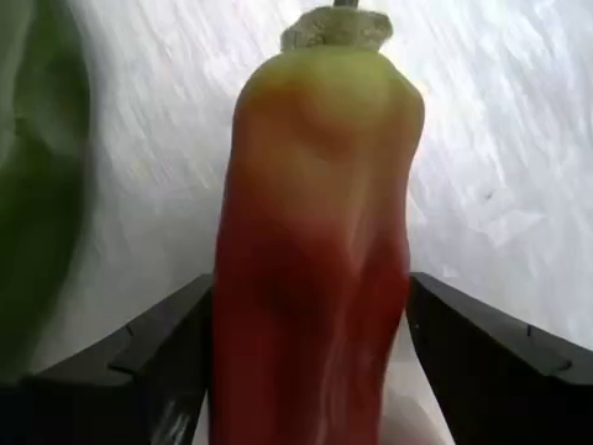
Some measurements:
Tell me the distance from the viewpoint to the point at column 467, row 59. 10 cm.
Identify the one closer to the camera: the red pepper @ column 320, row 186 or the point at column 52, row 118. The red pepper @ column 320, row 186.
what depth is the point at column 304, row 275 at 7 cm.
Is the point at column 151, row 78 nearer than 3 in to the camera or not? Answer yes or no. No.
